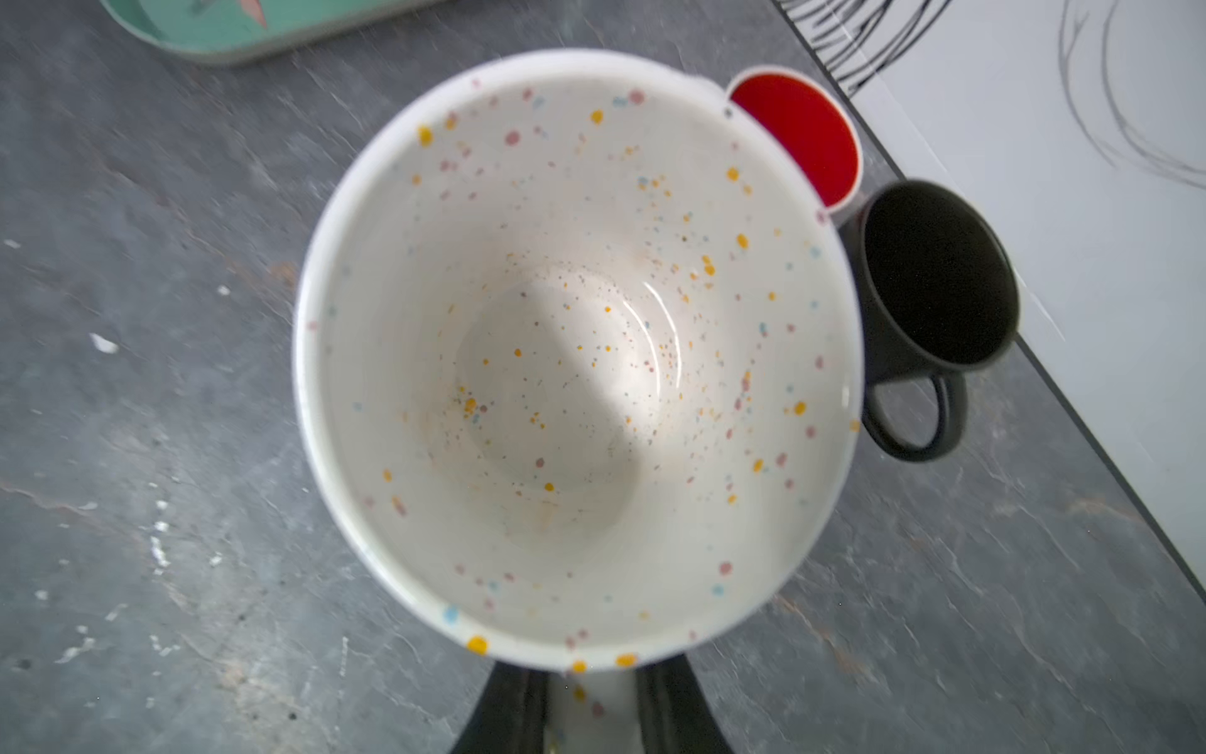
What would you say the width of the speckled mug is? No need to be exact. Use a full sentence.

The true width of the speckled mug is 0.09 m.

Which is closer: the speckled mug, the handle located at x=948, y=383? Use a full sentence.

In the depth comparison of the speckled mug and the handle located at x=948, y=383, the closer one is the speckled mug.

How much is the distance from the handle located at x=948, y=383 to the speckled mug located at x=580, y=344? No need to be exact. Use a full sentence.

The distance from the handle located at x=948, y=383 to the speckled mug located at x=580, y=344 is 0.18 m.

